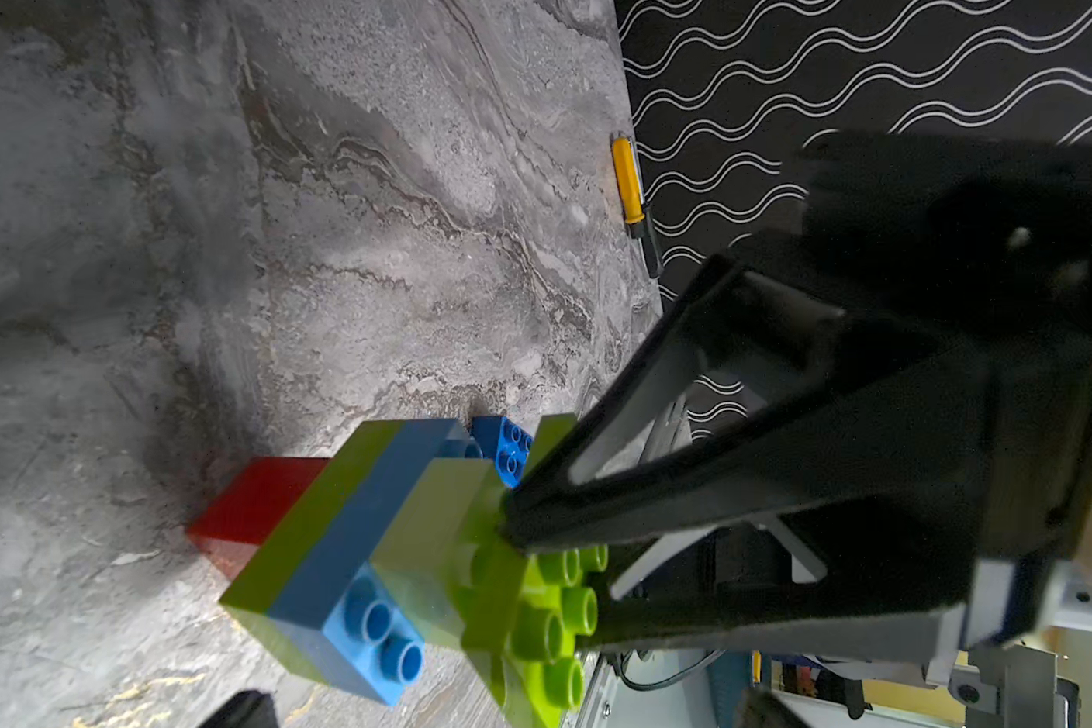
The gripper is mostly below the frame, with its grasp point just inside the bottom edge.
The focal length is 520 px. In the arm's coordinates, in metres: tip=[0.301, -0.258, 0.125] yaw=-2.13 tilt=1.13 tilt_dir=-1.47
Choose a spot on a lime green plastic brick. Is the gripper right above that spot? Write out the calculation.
Lime green plastic brick: at (538, 672)
Where the gripper would land: (339, 677)
Error right in the image ≈ 0.011 m
Error up in the image ≈ 0.005 m
Image right, in the arm's axes = (cos(yaw), sin(yaw)) = (cos(-2.13), sin(-2.13)) = (-0.531, -0.848)
Image up, in the arm's axes = (-sin(yaw), cos(yaw)) = (0.848, -0.531)
Move = error right × image right + error up × image up = 0.011 × (-0.531, -0.848) + 0.005 × (0.848, -0.531) = (-0.002, -0.012) m
New position = tip + move = (0.301, -0.258) + (-0.002, -0.012) = (0.299, -0.270) m
Distance to move = √((-0.002)² + (-0.012)²) = 0.012 m
Lined up (within 0.02 m)? 0.012 < 0.02, so yes
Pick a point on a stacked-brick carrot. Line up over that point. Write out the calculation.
Stacked-brick carrot: at (338, 543)
Where the gripper would land: (339, 677)
Error right in the image ≈ 0.002 m
Error up in the image ≈ 0.027 m
Image right, in the arm's axes = (cos(yaw), sin(yaw)) = (cos(-2.13), sin(-2.13)) = (-0.531, -0.848)
Image up, in the arm's axes = (-sin(yaw), cos(yaw)) = (0.848, -0.531)
Move = error right × image right + error up × image up = 0.002 × (-0.531, -0.848) + 0.027 × (0.848, -0.531) = (0.022, -0.016) m
New position = tip + move = (0.301, -0.258) + (0.022, -0.016) = (0.323, -0.274) m
Distance to move = √(0.022² + (-0.016)²) = 0.027 m
Already lined up (within 0.02 m)? 0.027 ≥ 0.02, so no
